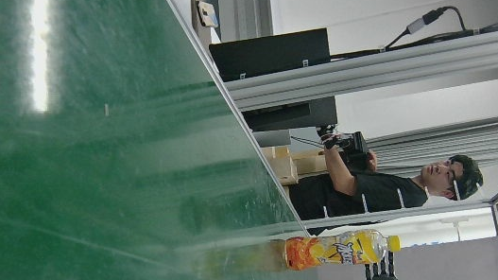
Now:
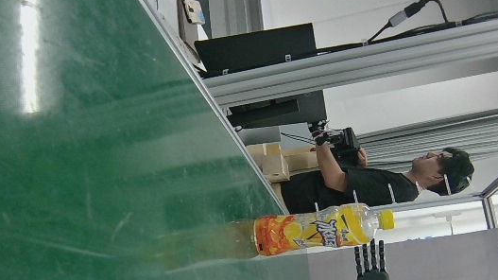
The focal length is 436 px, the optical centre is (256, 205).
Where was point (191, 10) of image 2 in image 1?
[205, 14]
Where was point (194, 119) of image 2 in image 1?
[217, 123]
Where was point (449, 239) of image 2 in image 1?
[457, 245]
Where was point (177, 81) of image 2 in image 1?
[199, 84]
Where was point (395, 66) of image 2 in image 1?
[412, 72]
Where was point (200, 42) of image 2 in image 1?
[214, 45]
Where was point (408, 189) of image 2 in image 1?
[417, 195]
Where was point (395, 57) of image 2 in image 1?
[412, 63]
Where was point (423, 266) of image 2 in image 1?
[432, 271]
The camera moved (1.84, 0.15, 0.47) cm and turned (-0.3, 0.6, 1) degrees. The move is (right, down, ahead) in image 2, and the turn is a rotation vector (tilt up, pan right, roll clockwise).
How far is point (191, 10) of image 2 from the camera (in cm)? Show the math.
Same point in image 1: (205, 14)
Lens distortion: small
Corrected for the turn = (205, 14) rotated by (0.3, -0.6, -1) degrees = (197, 12)
Parallax in x = 197 - 191 = 6 px, too small to triangulate
Depth by eye ~ 141.9 cm
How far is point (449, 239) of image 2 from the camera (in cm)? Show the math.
Same point in image 1: (457, 245)
Lens distortion: small
Corrected for the turn = (457, 245) rotated by (0.3, -0.6, -1) degrees = (452, 239)
Parallax in x = 452 - 449 = 3 px, too small to triangulate
Depth by eye ~ 173.3 cm
